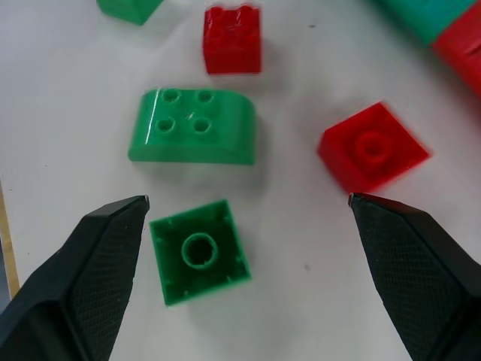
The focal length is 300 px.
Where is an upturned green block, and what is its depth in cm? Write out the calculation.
Position in the image: (198, 252)
Opposite edges: (158, 264), (237, 240)
Span in pixels = sqrt((237 - 158)**2 + (264 - 240)**2) = 83 px
Physical span ~ 3.3 cm
Distance = focal length * physical span / span in pixels = 300 * 3.3 / 83 = 11.9 cm
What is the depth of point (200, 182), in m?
0.156
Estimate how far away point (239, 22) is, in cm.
16.0
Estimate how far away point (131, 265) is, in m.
0.086
